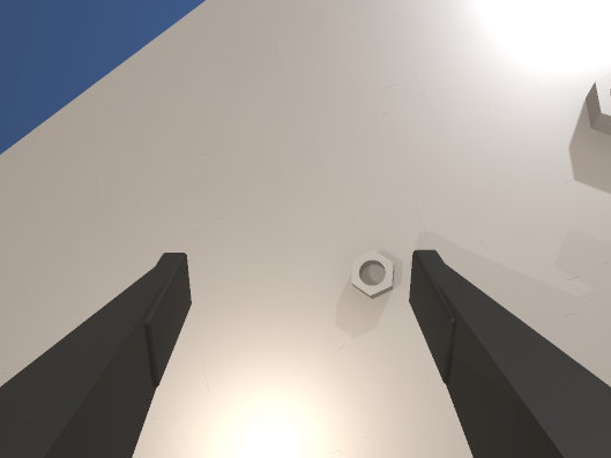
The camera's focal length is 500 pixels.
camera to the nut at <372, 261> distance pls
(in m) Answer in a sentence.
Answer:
The estimated depth of the nut at <372, 261> from the camera is 0.325 metres.
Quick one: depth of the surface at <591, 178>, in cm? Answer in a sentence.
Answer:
The camera sees the surface at <591, 178> at a depth of 32.1 centimetres.
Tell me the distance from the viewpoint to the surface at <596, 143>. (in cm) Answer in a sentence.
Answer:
The surface at <596, 143> appears at a camera distance of 32.6 centimetres.
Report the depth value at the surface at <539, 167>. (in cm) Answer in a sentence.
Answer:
Relative to the camera, the surface at <539, 167> sits at a depth of 33.0 centimetres.
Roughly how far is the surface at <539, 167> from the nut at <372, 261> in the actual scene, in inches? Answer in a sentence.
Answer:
Taking depth into account, the surface at <539, 167> and the nut at <372, 261> are 4.9 inches apart.
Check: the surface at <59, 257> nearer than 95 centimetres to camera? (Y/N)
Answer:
Y
